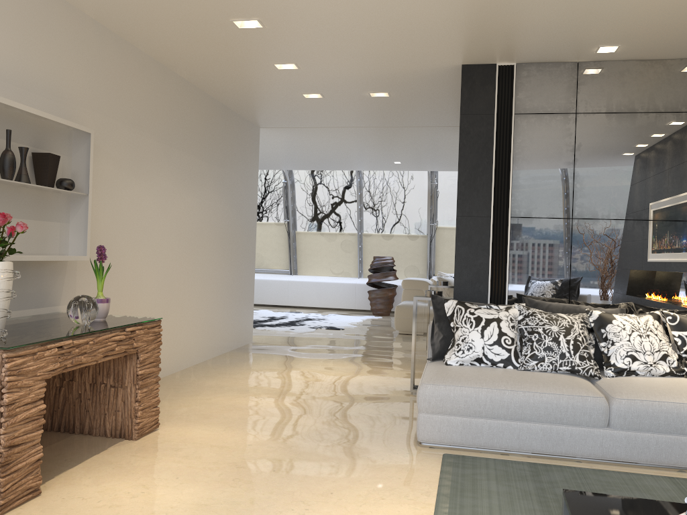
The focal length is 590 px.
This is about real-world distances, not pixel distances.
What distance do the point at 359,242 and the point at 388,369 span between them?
682 cm

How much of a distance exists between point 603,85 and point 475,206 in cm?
143

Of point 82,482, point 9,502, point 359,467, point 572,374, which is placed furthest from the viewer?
point 572,374

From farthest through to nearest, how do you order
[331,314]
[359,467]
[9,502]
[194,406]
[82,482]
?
[331,314] → [194,406] → [359,467] → [82,482] → [9,502]

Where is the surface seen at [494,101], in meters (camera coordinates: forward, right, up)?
(5.08, 1.29, 1.33)

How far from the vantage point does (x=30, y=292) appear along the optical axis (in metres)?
3.86

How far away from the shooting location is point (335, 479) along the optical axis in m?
3.22

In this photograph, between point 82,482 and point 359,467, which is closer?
point 82,482

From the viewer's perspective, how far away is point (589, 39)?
4469 mm

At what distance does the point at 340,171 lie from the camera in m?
12.8

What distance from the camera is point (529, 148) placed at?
16.5 feet

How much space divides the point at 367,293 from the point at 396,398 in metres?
7.85

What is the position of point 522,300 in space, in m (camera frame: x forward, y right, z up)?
(5.03, 1.51, -0.36)

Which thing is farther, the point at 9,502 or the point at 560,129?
the point at 560,129

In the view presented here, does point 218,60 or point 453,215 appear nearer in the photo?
point 218,60

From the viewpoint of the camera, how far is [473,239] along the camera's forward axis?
511 cm

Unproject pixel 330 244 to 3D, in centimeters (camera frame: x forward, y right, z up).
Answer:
(1342, -30, 30)

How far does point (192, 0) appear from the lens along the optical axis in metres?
4.02

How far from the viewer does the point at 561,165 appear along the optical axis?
497 cm

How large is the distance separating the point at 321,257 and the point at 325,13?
9.56 metres

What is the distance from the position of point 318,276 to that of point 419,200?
9.32 ft

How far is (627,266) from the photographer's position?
4868 millimetres

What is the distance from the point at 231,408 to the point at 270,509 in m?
1.86
